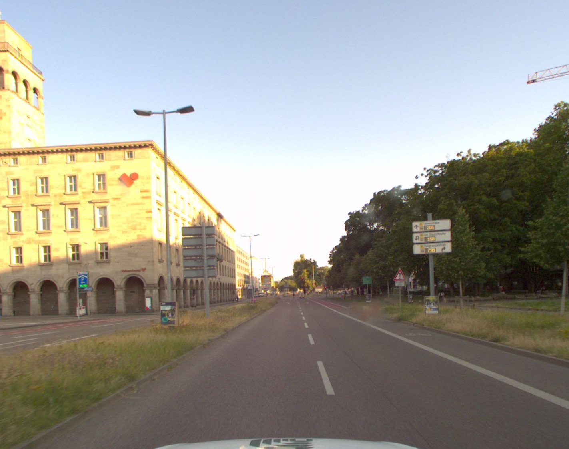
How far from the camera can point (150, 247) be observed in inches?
1810

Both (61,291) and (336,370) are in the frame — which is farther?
(61,291)

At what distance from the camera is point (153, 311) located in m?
44.6

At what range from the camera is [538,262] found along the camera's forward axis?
1548 centimetres

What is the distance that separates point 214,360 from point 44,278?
4591cm

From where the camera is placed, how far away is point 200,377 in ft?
22.9

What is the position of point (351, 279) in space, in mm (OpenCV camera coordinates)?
(10457, 8729, 60693)

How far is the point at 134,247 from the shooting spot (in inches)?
1811

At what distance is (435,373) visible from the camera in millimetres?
7085

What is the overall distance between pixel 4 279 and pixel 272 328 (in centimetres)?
4373

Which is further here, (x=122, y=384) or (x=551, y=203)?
(x=551, y=203)

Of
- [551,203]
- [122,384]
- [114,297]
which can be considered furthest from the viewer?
[114,297]

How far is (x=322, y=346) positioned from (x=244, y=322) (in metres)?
9.61

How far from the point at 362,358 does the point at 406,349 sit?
86.1 inches

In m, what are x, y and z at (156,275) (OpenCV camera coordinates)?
(-15.52, 6.14, 46.03)

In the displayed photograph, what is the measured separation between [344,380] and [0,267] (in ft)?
174

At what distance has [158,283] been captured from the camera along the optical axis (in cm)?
4643

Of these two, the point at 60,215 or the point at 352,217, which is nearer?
the point at 60,215

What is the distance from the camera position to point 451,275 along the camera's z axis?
24557 mm

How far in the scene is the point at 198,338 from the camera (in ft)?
37.2

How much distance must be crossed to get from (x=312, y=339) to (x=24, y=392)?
945 centimetres

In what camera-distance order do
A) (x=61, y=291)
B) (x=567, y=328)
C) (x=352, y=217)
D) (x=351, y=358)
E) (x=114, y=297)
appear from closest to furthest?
(x=351, y=358) < (x=567, y=328) < (x=61, y=291) < (x=114, y=297) < (x=352, y=217)

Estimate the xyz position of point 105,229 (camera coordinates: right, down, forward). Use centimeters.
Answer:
(-2141, 68, 4634)
